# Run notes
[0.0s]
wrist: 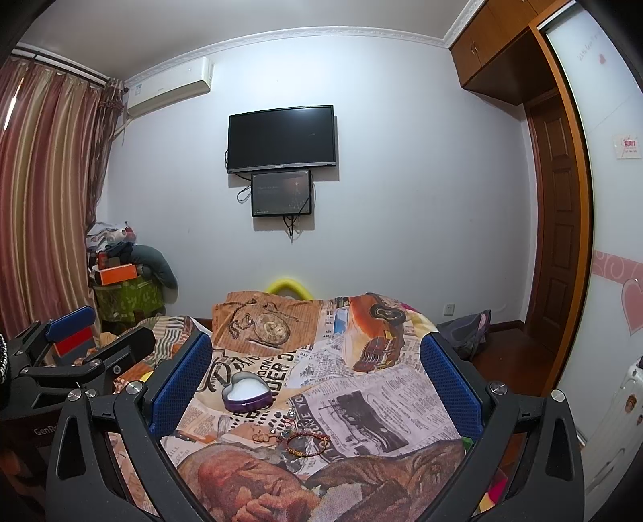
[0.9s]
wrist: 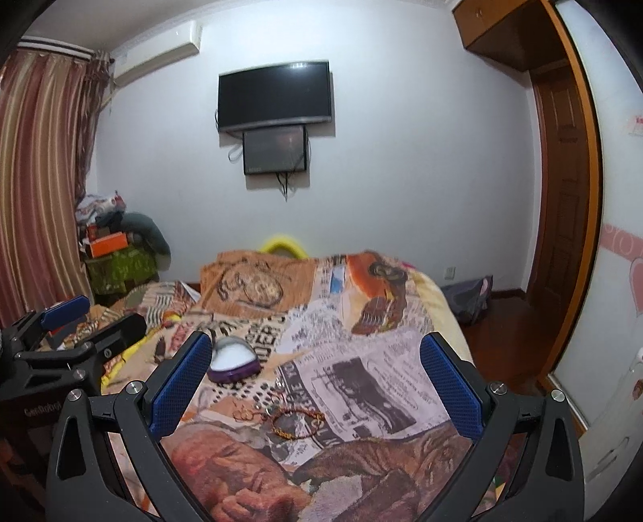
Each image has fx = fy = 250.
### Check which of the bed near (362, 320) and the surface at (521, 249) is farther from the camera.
That would be the surface at (521, 249).

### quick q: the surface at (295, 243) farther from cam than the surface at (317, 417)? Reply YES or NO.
YES

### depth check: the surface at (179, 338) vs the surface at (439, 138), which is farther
Looks like the surface at (439, 138).

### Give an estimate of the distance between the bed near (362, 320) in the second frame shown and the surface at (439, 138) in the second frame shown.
It's about 1.43 m.

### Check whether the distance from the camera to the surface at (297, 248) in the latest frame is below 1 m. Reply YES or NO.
NO

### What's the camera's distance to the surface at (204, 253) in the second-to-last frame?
Estimated at 1.71 m.

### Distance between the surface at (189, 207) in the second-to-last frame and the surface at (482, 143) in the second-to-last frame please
Best guess: 2.29 m.

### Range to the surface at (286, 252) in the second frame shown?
Somewhere near 1.63 m.

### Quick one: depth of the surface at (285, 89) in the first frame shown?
Its depth is about 1.45 m.

